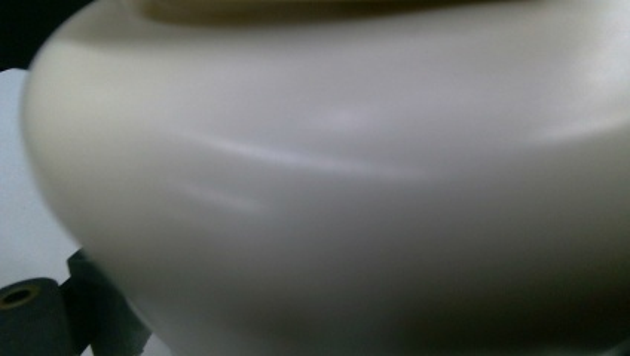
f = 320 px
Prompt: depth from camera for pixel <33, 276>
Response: 144 mm.

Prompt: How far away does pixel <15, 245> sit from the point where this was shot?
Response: 159 mm.

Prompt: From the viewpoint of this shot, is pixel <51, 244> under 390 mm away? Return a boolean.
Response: True

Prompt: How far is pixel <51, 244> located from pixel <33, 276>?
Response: 18 mm.

